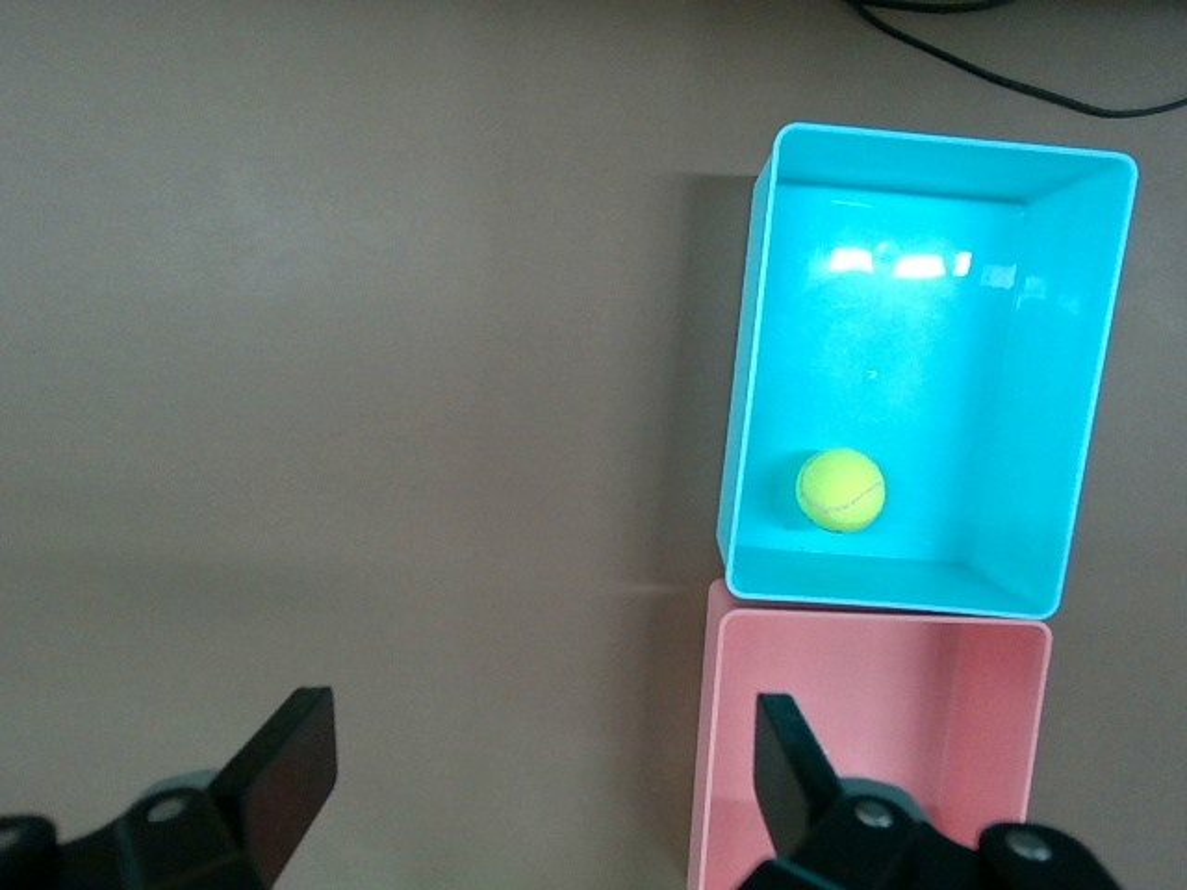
How broad is the tennis ball?
a) 3.9 centimetres
b) 6.4 centimetres
c) 2.3 centimetres
b)
Which lies at the greater depth: the pink bin at pixel (917, 703) or the tennis ball?
a) the tennis ball
b) the pink bin
b)
distance the tennis ball at pixel (839, 483) and the blue bin at pixel (930, 292)
a) 18.1 centimetres
b) 39.3 centimetres
a)
